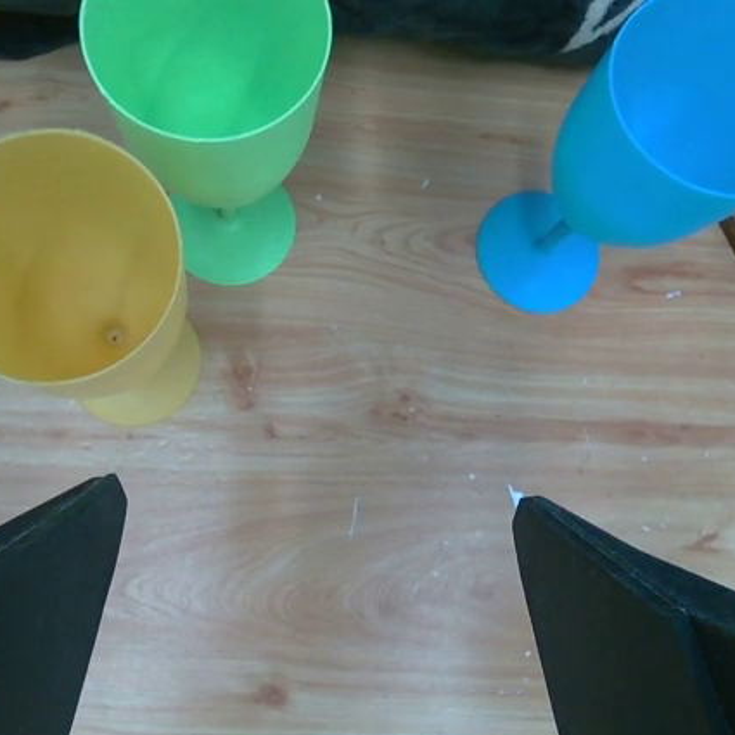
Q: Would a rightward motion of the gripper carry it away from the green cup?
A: yes
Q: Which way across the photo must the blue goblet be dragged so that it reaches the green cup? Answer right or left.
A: left
